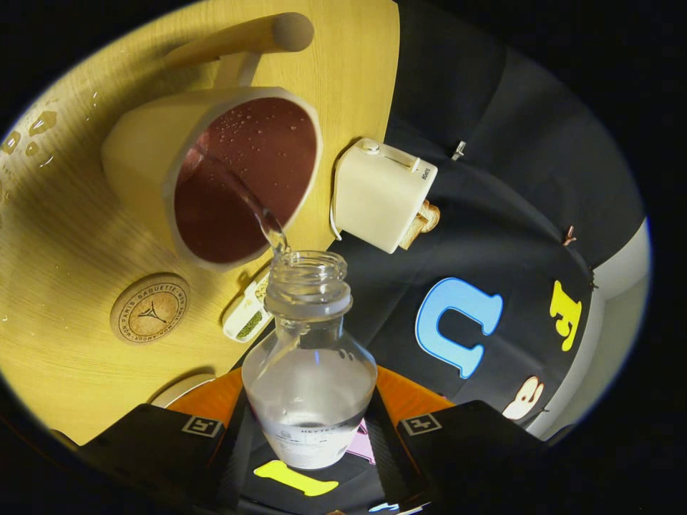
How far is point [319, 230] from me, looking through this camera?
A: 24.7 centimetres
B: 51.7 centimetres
B
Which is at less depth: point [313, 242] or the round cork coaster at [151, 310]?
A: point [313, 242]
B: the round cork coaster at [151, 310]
B
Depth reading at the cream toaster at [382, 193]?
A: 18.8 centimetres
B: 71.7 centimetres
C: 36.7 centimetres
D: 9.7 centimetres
C
